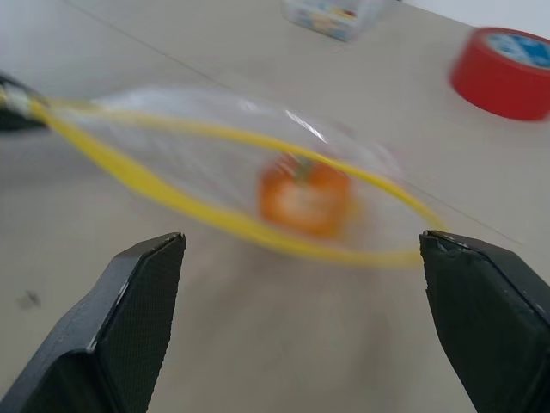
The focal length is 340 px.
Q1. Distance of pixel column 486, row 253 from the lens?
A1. Roughly 7.3 centimeters.

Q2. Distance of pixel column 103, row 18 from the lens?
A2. Roughly 41.0 centimeters.

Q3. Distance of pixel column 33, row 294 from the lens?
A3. Roughly 16.1 centimeters.

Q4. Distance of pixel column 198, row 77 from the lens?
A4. Roughly 32.4 centimeters.

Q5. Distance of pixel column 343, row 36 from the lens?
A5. Roughly 40.4 centimeters.

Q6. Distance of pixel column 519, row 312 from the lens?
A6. Roughly 6.0 centimeters.

